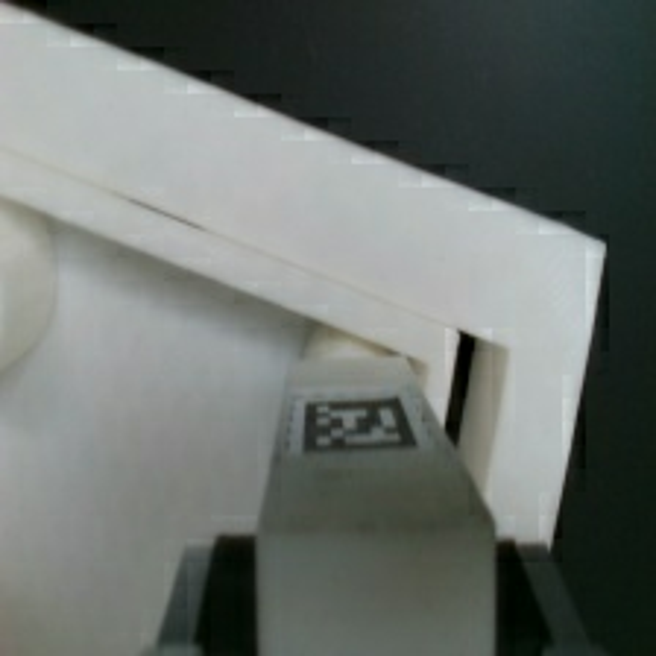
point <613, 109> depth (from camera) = 14 cm
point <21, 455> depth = 16 cm
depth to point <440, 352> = 12 cm
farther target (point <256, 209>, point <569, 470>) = point <569, 470>
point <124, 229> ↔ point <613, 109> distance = 14 cm
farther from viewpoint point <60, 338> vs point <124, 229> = point <60, 338>
